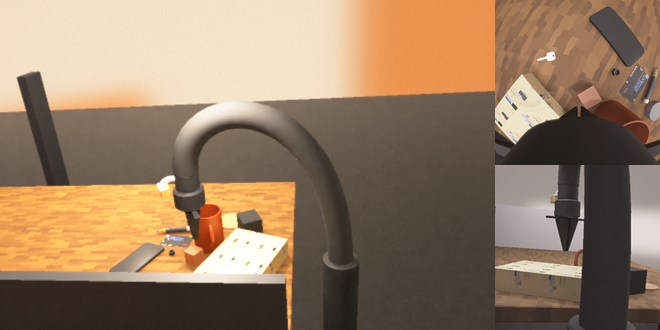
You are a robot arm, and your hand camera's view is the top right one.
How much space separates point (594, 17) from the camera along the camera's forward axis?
0.663ft

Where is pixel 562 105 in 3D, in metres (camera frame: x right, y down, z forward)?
(-0.035, 0.053, 0.233)

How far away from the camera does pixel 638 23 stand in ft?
0.694

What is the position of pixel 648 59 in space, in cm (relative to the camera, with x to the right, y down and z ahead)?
(18.8, -6.1, 22.3)

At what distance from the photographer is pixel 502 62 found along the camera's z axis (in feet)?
0.712

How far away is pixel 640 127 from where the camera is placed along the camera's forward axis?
157 millimetres

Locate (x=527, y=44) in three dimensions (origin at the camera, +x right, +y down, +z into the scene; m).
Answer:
(-0.120, -0.091, 0.214)

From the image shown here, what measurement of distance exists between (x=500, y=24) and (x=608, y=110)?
35.6cm

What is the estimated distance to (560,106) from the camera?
227mm

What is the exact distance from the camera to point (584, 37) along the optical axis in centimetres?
21.6

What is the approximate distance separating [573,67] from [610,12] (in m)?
0.163

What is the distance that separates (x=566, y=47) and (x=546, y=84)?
9.3 centimetres

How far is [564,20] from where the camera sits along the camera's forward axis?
21.0cm

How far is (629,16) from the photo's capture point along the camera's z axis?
20.9 centimetres

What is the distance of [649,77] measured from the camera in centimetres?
22.9
